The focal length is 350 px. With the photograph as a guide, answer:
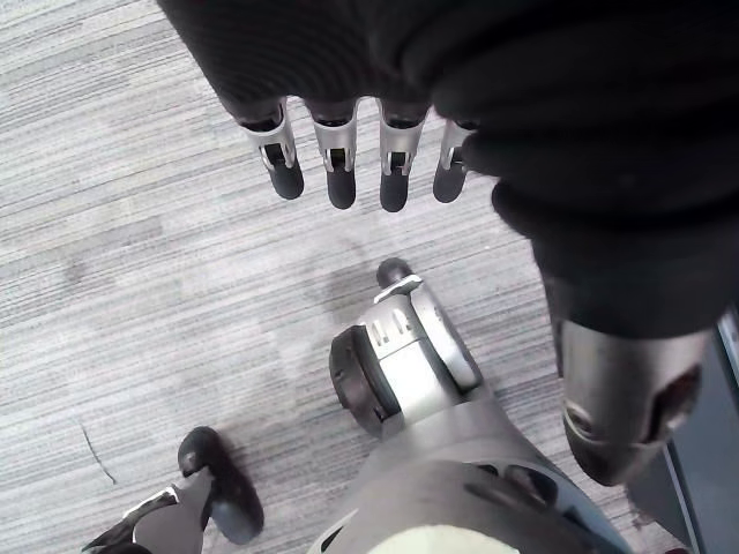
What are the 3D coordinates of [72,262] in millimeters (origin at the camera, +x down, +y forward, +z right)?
(-39, 538, -475)

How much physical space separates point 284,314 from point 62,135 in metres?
0.457

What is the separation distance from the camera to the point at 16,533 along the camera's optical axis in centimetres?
51.5

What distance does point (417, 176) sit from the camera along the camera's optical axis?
0.551m

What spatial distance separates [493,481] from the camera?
8.2 cm

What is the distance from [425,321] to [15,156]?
2.417 ft

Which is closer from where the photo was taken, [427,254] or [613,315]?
[613,315]

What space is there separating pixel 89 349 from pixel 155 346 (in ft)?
0.326

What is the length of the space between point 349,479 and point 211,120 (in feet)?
1.955

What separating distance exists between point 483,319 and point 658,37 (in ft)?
1.703

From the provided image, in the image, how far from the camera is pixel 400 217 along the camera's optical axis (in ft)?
1.800

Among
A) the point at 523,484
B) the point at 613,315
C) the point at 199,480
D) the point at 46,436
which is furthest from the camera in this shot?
the point at 46,436

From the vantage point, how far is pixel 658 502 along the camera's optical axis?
47.9 centimetres

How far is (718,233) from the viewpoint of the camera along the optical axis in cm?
5.4

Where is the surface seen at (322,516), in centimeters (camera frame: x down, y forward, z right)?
(34.2, 52.4, -8.7)

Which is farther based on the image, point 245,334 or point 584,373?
point 245,334

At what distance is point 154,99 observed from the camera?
21.96 inches

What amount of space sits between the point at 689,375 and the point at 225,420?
22.63 inches

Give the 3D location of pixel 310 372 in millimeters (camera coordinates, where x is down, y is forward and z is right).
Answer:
(129, 535, -108)

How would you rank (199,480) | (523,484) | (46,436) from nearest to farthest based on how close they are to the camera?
1. (523,484)
2. (199,480)
3. (46,436)

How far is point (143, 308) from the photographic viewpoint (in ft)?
1.757

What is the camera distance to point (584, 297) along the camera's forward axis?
6.9 centimetres

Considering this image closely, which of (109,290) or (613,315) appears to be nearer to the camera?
(613,315)
